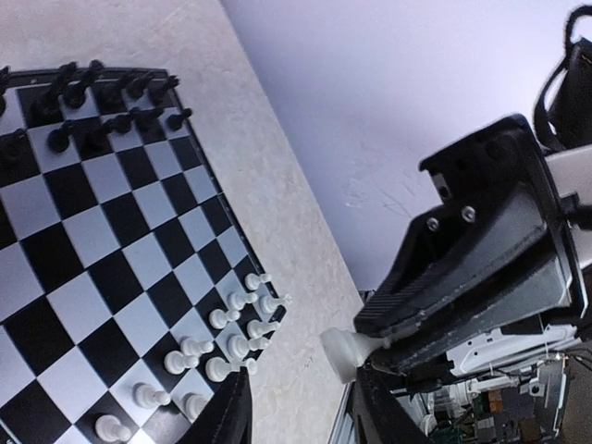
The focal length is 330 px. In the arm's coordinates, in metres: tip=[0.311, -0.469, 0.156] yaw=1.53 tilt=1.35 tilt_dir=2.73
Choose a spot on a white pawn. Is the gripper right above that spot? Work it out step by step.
White pawn: at (109, 429)
Going straight down, the gripper lands at: (108, 391)
Offset right in the picture ≈ 0.000 m
Offset up in the picture ≈ -0.022 m
Picture right, in the arm's axes = (cos(yaw), sin(yaw)) = (cos(1.53), sin(1.53)) = (0.041, 0.999)
Picture up, in the arm's axes = (-sin(yaw), cos(yaw)) = (-0.999, 0.041)
Move = offset right × picture right + offset up × picture up = 0.000 × (0.041, 0.999) + (-0.022) × (-0.999, 0.041) = (0.022, -0.001) m
Goal = tip + move = (0.311, -0.469) + (0.022, -0.001) = (0.333, -0.470) m
Length of the move = √(0.022² + (-0.001)²) = 0.022 m
Lined up (within 0.02 m)? 0.022 ≥ 0.02, so no
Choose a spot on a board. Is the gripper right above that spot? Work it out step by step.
Board: at (124, 244)
Going straight down, the gripper lands at: (108, 391)
Offset right in the picture ≈ -0.016 m, after correcting for the viewing angle (in raw pixels, the point is right of the landing spot)
Offset up in the picture ≈ 0.093 m
Picture right, in the arm's axes = (cos(yaw), sin(yaw)) = (cos(1.53), sin(1.53)) = (0.041, 0.999)
Picture up, in the arm's axes = (-sin(yaw), cos(yaw)) = (-0.999, 0.041)
Move = offset right × picture right + offset up × picture up = -0.016 × (0.041, 0.999) + 0.093 × (-0.999, 0.041) = (-0.094, -0.012) m
Goal = tip + move = (0.311, -0.469) + (-0.094, -0.012) = (0.217, -0.481) m
Length of the move = √((-0.094)² + (-0.012)²) = 0.095 m
Lined up (within 0.02 m)? 0.095 ≥ 0.02, so no
